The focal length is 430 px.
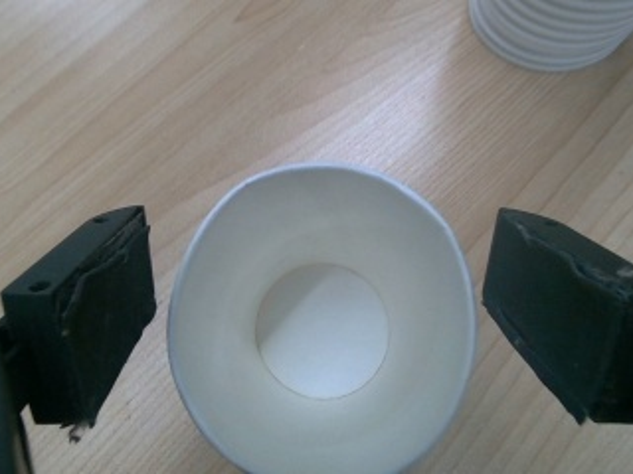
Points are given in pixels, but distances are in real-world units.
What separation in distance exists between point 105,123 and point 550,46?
20.6 cm

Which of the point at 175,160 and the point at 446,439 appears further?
the point at 175,160

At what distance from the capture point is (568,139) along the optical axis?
0.193 meters

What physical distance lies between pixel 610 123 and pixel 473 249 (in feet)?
0.280

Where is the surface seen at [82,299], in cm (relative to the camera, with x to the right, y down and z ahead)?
(-3.9, 1.0, 6.9)

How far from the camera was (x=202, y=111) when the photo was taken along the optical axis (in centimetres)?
20.5

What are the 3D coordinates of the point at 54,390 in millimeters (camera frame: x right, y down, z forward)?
(-43, 25, 67)

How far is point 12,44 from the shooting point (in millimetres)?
221

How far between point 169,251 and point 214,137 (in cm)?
5.8

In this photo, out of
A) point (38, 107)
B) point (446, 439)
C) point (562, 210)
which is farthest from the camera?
point (38, 107)

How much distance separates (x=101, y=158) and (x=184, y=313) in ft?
0.464

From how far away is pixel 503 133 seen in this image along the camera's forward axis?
195mm

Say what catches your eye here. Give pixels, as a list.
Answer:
- upright paper cup (323, 326)

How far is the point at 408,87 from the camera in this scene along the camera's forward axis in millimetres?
203

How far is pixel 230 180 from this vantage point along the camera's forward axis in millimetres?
195

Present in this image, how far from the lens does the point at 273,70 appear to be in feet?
0.687

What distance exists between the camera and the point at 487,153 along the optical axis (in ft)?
0.634
